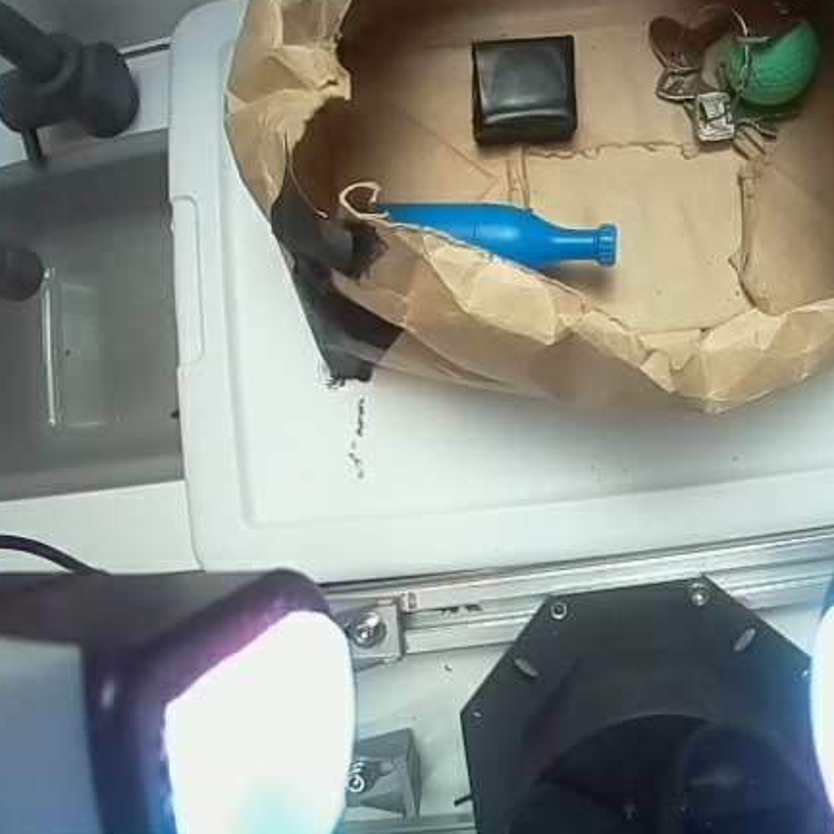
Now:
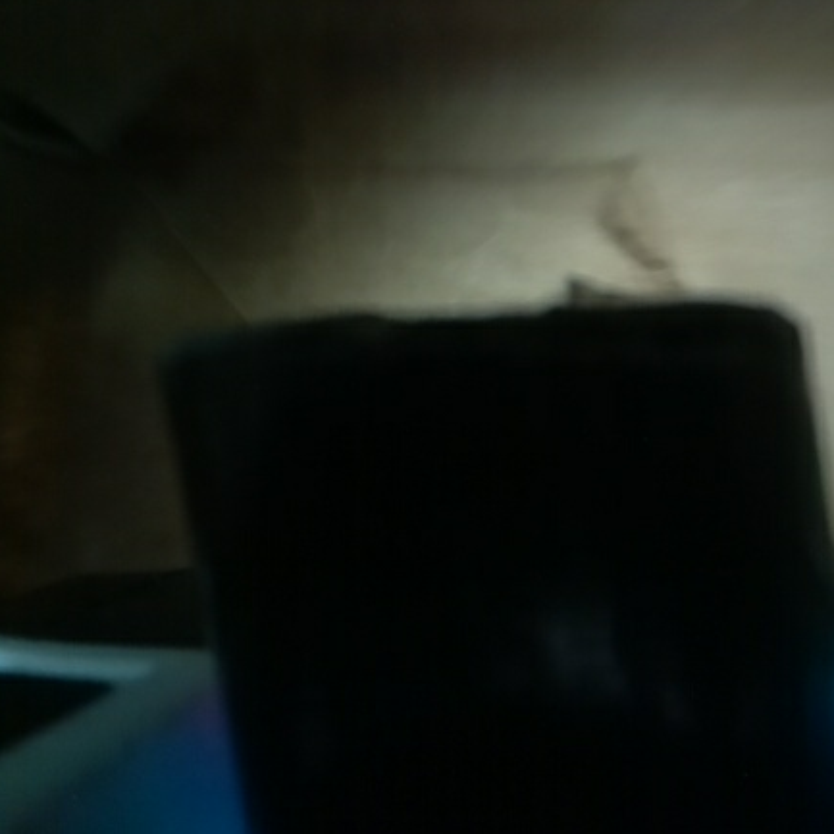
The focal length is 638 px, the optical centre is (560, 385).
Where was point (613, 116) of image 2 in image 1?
[500, 20]
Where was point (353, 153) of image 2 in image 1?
[419, 40]
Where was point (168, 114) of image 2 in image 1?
[355, 34]
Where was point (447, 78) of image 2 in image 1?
[447, 15]
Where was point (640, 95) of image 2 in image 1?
[507, 13]
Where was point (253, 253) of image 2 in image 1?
[389, 75]
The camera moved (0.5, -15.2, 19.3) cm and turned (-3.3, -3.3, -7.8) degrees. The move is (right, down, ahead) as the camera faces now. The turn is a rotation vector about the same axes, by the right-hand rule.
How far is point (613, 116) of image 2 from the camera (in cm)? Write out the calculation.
Same point in image 1: (500, 20)
Lens distortion: too large to triangulate
Estimated depth ≈ 9.3 cm
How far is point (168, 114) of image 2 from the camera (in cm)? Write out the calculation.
Same point in image 1: (355, 34)
Lens distortion: too large to triangulate
Estimated depth ≈ 9.5 cm
